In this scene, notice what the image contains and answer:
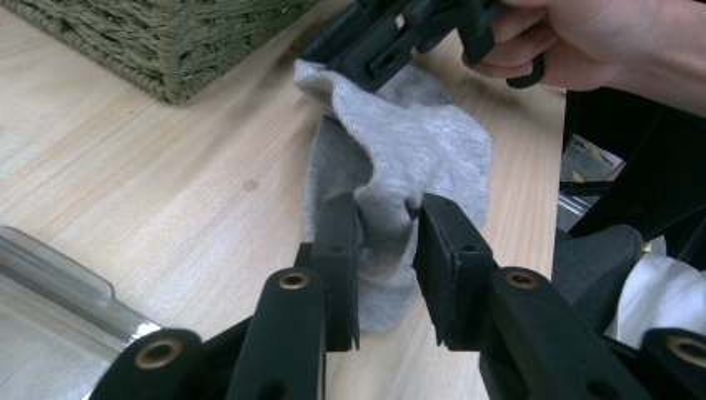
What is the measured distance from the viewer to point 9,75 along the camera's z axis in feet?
0.486

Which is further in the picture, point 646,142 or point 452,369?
point 646,142

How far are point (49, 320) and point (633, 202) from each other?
489 millimetres

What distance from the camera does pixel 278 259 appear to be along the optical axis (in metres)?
0.144

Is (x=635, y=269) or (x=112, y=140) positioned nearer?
(x=112, y=140)

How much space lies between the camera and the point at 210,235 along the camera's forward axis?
0.140 meters

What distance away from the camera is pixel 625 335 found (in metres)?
0.241

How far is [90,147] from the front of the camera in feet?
0.469

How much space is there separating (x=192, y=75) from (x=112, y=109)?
0.120 feet

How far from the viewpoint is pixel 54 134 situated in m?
0.141

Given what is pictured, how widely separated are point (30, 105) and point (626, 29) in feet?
0.889

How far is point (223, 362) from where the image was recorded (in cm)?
6.1

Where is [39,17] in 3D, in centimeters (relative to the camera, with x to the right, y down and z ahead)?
(-13.9, -8.1, 15.9)

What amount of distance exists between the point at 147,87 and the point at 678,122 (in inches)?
16.92

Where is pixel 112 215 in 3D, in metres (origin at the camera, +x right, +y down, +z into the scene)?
(-0.089, 0.006, 0.132)

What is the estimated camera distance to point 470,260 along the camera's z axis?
7.1 centimetres
